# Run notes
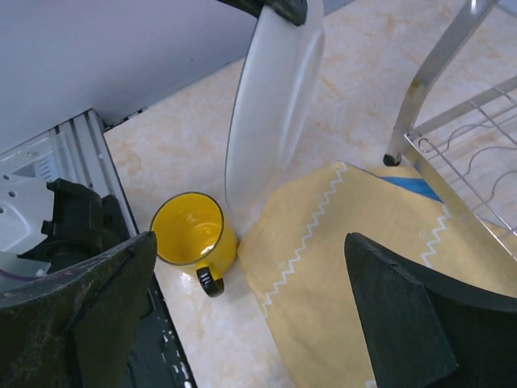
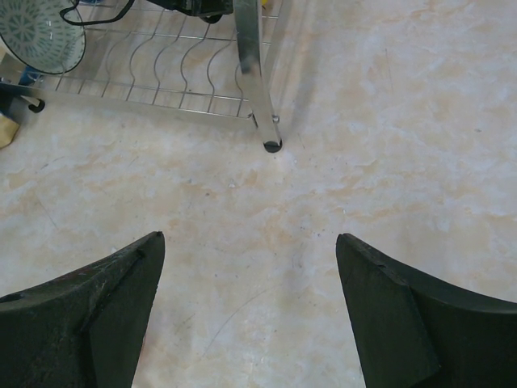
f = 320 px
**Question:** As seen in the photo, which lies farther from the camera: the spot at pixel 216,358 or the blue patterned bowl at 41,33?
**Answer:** the blue patterned bowl at 41,33

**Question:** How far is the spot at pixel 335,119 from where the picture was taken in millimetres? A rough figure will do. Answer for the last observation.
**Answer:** 394 mm

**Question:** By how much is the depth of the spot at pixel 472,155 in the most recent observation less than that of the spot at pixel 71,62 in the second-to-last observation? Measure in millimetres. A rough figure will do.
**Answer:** 166 mm

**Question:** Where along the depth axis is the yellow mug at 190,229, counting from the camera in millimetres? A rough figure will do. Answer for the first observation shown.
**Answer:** 412 mm

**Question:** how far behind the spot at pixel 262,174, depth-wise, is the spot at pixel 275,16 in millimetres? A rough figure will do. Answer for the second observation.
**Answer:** 63 mm

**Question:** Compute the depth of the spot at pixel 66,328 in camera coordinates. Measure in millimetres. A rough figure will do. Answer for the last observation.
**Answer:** 72 mm

